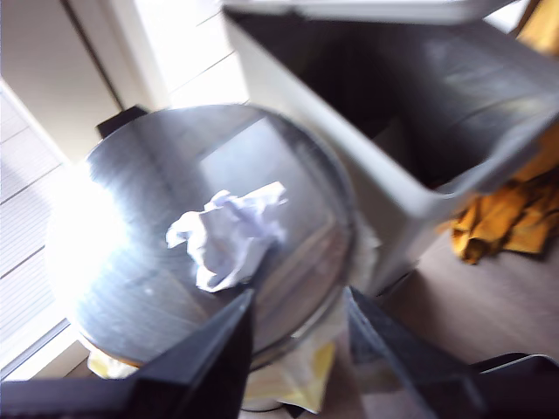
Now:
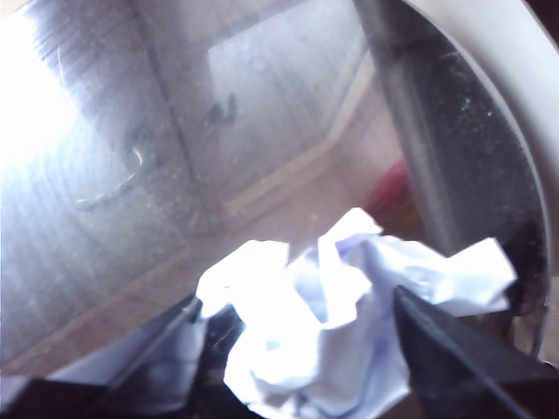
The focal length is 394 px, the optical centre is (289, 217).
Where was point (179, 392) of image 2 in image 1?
on the gripper
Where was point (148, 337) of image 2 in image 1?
on the gripper
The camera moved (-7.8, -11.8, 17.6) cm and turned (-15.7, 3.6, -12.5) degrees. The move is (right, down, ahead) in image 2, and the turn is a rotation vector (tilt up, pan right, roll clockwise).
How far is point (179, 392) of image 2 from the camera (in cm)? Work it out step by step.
In image 1: it moves with the camera, so can't triangulate
Depth by eye ≈ 10.7 cm
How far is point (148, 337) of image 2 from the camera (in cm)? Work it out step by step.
In image 1: it moves with the camera, so can't triangulate
Depth by eye ≈ 9.7 cm
